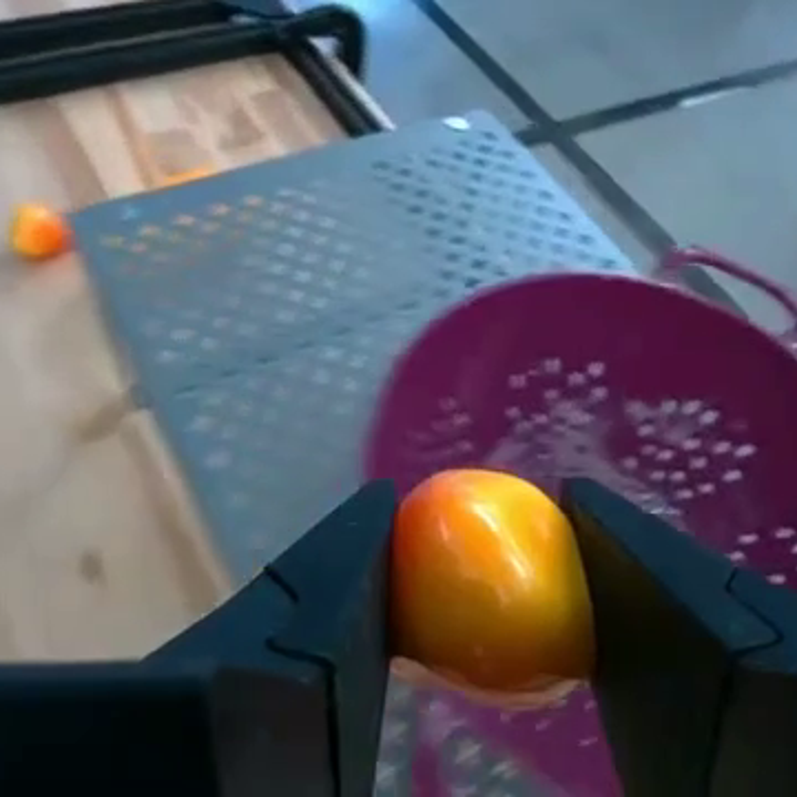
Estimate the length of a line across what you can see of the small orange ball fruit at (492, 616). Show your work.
Actual size ≈ 2.9 cm
Edge pixels: (492, 470), (492, 705)
Size in the image = 705 - 470 = 235 px
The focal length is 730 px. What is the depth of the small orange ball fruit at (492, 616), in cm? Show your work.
Distance = focal length · actual size / size in the image = 730 · 2.9 / 235 = 9.0 cm
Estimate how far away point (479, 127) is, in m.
0.368
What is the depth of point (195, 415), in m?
0.254
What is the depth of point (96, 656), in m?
0.329
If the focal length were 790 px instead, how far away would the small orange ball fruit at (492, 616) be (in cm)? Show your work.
Distance = focal length · actual size / size in the image = 790 · 2.9 / 235 = 9.7 cm
